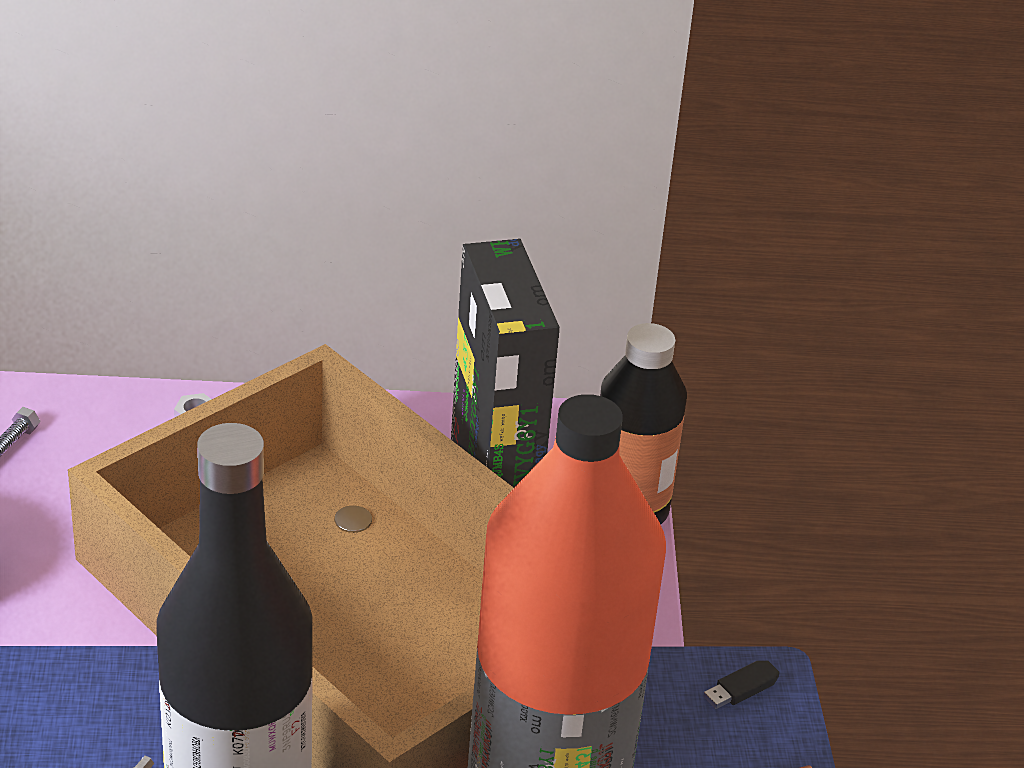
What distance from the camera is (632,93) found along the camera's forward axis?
5.056 ft

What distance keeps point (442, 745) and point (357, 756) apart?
0.046m

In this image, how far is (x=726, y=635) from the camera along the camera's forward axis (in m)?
2.363

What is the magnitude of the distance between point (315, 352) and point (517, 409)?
161mm

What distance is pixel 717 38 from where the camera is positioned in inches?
134.47

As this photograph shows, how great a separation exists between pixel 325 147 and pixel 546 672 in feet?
2.124

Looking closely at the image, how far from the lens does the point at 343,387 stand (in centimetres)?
137.1

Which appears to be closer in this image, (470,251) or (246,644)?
(246,644)

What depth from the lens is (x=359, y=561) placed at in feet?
4.381

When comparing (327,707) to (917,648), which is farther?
(917,648)

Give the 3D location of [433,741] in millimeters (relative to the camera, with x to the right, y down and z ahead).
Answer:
(-42, 192, 1137)

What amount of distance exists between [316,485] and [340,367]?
0.266 ft

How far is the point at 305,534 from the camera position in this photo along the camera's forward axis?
135.1 centimetres

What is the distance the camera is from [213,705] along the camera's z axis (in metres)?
1.016

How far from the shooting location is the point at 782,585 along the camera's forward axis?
95.74 inches

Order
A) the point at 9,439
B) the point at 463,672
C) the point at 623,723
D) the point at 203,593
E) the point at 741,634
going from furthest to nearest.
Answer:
the point at 741,634
the point at 9,439
the point at 463,672
the point at 623,723
the point at 203,593

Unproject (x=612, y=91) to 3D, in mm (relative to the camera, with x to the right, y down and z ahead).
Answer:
(73, -213, 1540)
